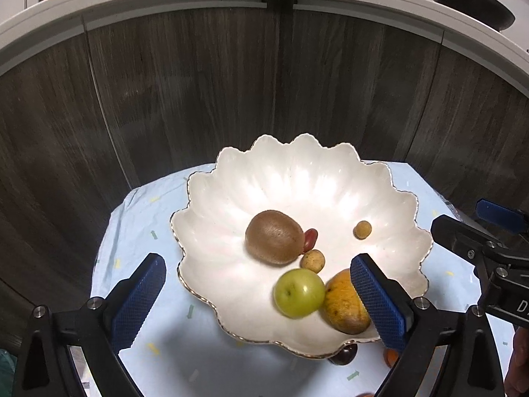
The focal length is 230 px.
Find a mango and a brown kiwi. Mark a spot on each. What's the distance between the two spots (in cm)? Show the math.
Mango: at (345, 304), depth ≈ 17.3 cm
Brown kiwi: at (274, 237), depth ≈ 22.4 cm
Gap in the image plane ≈ 8.0 cm
Depth gap = 22.4 − 17.3 = 5.1 cm
Distance = √(gap in the image plane² + depth gap²) = √(8.0² + 5.1²) = 9.5 cm
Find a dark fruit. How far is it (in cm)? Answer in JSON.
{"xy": [345, 355], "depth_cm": 16.1}
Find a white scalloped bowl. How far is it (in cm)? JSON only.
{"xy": [298, 145], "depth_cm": 32.5}
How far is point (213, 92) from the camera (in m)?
0.45
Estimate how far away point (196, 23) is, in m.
0.33
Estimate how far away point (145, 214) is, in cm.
29.6
